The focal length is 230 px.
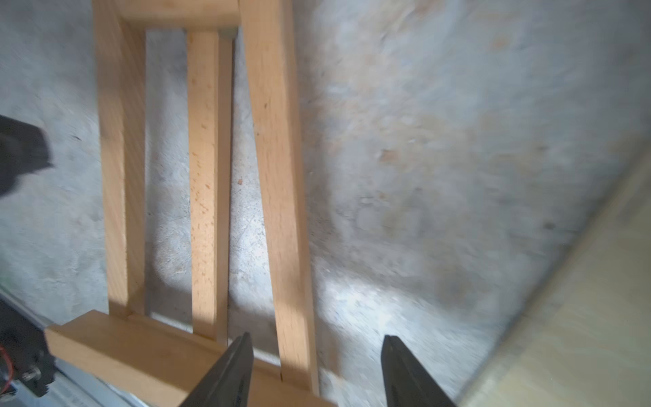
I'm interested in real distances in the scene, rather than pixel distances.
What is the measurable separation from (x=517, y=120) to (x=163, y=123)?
199mm

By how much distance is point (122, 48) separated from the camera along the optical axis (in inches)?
4.72

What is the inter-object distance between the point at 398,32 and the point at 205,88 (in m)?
0.101

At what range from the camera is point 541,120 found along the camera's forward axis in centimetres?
9.7

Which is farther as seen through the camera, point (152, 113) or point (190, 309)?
point (190, 309)

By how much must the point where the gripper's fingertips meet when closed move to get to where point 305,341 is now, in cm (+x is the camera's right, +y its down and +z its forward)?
(-0.7, 1.3, 2.6)

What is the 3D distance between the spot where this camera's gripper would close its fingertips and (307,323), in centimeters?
2.5

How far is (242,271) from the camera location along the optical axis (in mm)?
156

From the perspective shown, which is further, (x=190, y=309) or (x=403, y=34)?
(x=190, y=309)

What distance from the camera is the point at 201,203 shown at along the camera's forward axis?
0.137m

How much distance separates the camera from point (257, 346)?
0.163 m

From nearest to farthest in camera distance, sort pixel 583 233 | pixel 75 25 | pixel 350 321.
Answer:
pixel 583 233 → pixel 350 321 → pixel 75 25

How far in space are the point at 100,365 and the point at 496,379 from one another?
0.736ft

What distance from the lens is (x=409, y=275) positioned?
4.89 inches

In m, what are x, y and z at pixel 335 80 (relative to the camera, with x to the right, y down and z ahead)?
(0.009, -0.064, 0.118)

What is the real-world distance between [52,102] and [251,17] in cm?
19.9

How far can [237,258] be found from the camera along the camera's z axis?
0.508ft

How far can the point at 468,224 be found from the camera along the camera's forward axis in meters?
0.111

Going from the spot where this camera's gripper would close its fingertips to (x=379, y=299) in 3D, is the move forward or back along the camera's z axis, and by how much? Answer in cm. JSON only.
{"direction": "forward", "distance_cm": 3.6}

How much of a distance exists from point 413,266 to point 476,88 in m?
0.083

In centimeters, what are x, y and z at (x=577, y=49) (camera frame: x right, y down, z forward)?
(10.3, -6.0, 9.0)

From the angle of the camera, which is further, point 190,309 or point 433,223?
point 190,309

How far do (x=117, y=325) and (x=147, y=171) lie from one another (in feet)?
0.330

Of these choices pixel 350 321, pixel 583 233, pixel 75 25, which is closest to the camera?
pixel 583 233

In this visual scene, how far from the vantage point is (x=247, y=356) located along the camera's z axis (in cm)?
8.7

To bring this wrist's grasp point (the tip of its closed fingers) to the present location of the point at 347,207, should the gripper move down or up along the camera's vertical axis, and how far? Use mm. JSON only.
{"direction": "up", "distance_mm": 53}

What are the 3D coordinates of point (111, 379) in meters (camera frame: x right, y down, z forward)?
(-0.124, 0.093, 0.137)
